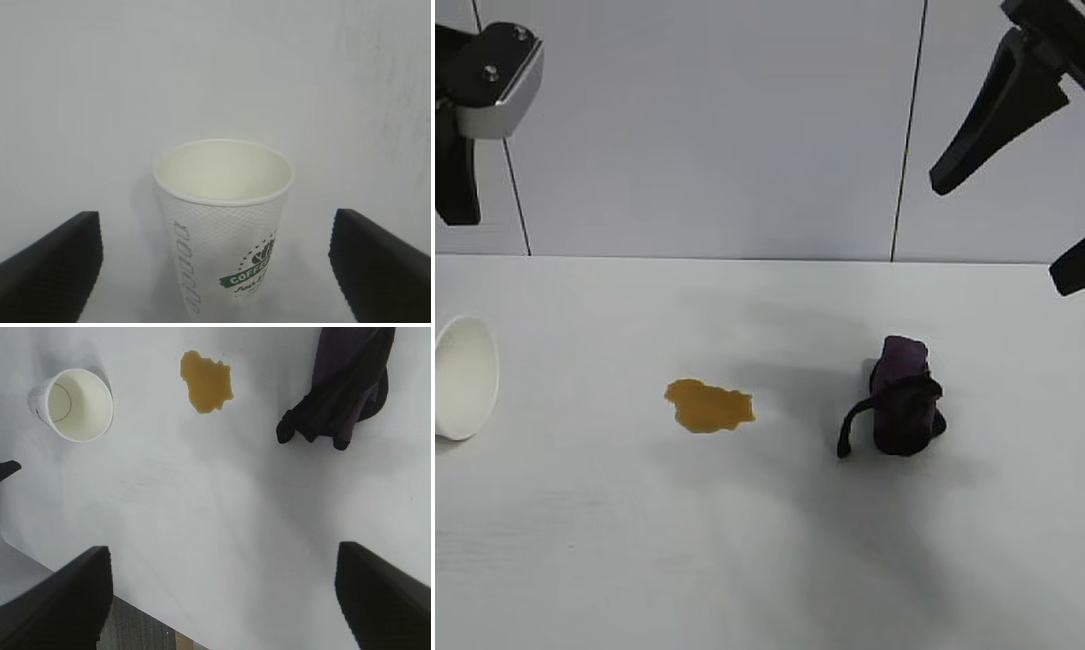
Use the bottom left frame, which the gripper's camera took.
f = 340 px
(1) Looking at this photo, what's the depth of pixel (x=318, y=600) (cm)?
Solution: 30.5 centimetres
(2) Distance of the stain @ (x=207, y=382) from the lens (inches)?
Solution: 13.6 inches
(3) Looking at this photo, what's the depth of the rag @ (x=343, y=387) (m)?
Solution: 0.240 metres
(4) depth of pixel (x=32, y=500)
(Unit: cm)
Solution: 60.0 centimetres
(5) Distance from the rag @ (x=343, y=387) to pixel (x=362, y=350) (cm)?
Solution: 2.6 centimetres
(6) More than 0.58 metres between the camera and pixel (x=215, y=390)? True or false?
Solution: False
